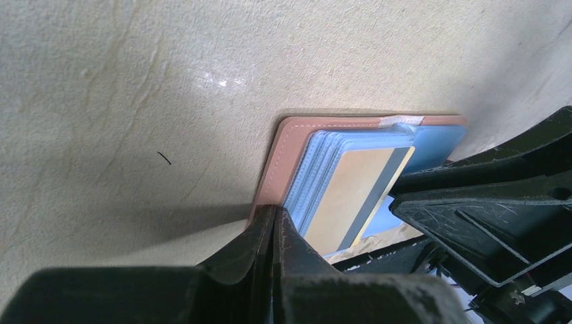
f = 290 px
The 3D distance between the point at (435, 217) and the gold card at (351, 192) comes to fifty-five millimetres.
The gold card at (351, 192) appears at a camera distance of one hundred sixty-two millimetres.
For the point at (550, 24) versus the point at (435, 217), the deeper object is the point at (550, 24).
